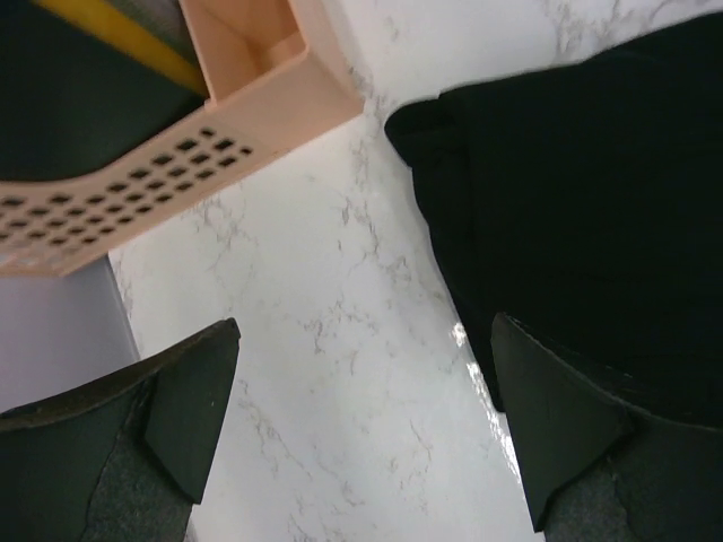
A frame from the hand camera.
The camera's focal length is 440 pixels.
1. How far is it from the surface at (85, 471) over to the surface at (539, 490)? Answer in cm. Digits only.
9.8
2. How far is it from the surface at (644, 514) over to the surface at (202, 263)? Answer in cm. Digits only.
33.9
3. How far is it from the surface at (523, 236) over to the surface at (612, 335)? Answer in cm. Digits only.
7.3
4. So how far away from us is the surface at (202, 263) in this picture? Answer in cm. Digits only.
35.5
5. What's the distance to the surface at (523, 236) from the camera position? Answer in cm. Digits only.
24.5
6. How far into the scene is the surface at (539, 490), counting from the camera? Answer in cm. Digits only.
10.9
